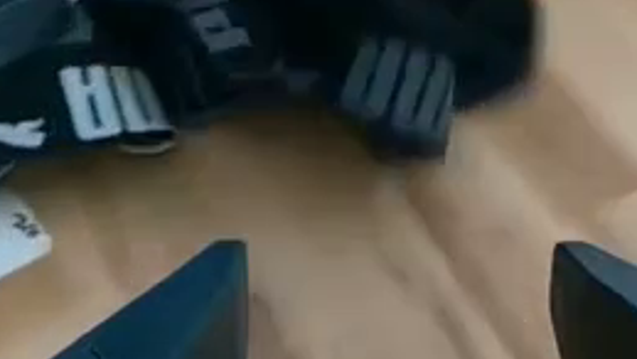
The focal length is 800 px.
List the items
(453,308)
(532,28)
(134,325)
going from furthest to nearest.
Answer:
(532,28) > (453,308) > (134,325)

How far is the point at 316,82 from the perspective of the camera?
280 millimetres

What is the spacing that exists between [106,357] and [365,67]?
0.667ft

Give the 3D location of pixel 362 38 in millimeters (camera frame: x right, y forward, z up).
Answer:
(15, 268, 48)

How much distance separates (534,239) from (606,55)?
3.94 inches

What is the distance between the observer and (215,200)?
0.902 feet

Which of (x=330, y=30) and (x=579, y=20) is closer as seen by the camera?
(x=330, y=30)

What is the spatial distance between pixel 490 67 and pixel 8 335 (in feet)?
0.61

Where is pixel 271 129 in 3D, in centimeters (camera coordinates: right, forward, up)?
(-1.7, 29.4, 1.9)

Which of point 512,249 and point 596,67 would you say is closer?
point 512,249

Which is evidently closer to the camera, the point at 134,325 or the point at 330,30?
the point at 134,325

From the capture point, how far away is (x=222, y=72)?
267mm

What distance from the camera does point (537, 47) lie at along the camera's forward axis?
323 millimetres

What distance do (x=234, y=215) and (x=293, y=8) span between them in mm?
74

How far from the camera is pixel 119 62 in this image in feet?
0.90

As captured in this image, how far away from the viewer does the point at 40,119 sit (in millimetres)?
254

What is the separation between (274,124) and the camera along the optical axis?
0.30 m

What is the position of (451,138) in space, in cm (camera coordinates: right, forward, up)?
(4.9, 29.3, 1.5)

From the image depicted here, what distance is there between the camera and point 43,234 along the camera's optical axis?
25.3 cm

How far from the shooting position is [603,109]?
30.4 cm

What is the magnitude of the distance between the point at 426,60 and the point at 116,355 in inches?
8.47

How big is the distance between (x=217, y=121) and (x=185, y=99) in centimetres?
2.4

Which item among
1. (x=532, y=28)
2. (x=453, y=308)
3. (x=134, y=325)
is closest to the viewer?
(x=134, y=325)
